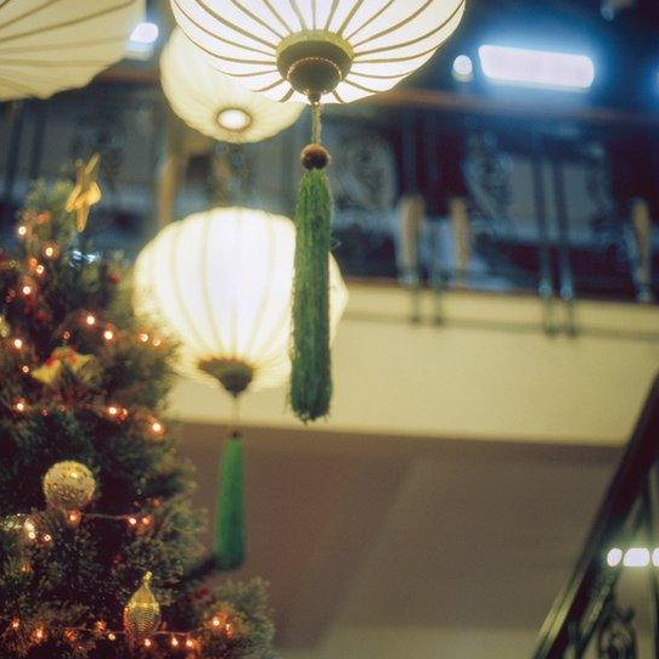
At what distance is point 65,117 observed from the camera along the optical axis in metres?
7.61

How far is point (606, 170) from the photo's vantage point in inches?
194

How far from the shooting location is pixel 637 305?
3501 millimetres

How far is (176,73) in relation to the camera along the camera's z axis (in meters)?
2.97

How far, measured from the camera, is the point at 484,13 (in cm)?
845

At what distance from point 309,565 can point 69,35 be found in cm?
321

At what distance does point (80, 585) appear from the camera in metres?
1.54

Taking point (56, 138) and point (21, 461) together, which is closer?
point (21, 461)

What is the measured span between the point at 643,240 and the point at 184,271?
2814 millimetres

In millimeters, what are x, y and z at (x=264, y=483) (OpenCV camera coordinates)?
(-288, 680, 3711)

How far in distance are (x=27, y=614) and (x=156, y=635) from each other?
263 mm

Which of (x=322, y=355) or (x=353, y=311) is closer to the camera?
(x=322, y=355)

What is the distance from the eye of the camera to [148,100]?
4.07 meters

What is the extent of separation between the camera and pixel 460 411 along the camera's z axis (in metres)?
3.21

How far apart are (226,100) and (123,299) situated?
1.14 m

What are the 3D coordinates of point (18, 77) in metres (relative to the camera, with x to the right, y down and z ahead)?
(-0.73, -0.60, 1.97)

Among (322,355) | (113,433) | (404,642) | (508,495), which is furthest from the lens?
(404,642)

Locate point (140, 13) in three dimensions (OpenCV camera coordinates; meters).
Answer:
(-0.45, -0.75, 1.98)

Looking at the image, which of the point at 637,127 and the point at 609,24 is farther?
the point at 609,24

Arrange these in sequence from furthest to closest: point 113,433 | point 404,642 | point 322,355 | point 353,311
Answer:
point 404,642, point 353,311, point 113,433, point 322,355

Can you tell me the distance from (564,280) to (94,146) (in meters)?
2.26

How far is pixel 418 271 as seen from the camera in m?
3.66

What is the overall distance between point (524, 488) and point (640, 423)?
1.85 meters
